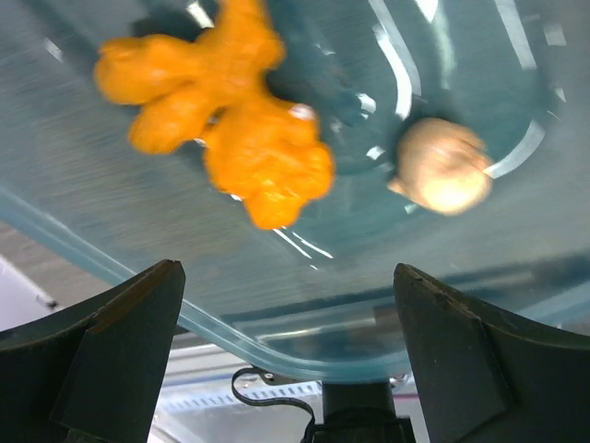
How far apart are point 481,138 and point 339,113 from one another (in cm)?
8.3

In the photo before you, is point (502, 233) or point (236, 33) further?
point (502, 233)

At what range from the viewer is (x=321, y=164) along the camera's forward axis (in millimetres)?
188

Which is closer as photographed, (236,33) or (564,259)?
(236,33)

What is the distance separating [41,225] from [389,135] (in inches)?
9.69

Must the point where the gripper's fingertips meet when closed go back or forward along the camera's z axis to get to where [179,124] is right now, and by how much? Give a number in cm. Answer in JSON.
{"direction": "forward", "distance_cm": 2.4}

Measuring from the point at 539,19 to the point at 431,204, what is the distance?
3.75 inches

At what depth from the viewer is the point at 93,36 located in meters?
0.172

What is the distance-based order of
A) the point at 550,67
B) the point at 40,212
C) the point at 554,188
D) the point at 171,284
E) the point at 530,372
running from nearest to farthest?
1. the point at 530,372
2. the point at 171,284
3. the point at 550,67
4. the point at 554,188
5. the point at 40,212

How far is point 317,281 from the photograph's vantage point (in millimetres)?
291

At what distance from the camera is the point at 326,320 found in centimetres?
32.6

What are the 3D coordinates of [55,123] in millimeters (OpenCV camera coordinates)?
(-136, -57, 203)

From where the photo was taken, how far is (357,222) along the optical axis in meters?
0.248

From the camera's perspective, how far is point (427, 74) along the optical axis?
0.592 feet

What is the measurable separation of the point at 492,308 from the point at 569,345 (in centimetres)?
3.2

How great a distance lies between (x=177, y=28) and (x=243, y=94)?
47mm

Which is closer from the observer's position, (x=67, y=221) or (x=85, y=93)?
(x=85, y=93)

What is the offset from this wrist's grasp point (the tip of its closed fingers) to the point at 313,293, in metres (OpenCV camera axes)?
(0.018, 0.040, 0.152)

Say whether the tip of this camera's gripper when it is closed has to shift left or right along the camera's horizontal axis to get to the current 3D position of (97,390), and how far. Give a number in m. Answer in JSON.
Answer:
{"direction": "left", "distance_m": 0.043}

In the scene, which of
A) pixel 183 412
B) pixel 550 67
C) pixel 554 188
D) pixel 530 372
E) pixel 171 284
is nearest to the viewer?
pixel 530 372

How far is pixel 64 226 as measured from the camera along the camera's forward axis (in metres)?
0.256

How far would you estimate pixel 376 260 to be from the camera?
273mm

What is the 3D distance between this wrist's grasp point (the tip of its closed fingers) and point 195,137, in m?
0.085

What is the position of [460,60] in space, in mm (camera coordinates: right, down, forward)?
(81, -80, 176)

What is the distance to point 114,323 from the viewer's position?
9.1 cm

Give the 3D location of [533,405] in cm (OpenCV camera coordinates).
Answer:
(4.3, 3.3, 6.4)

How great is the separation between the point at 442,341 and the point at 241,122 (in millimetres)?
126
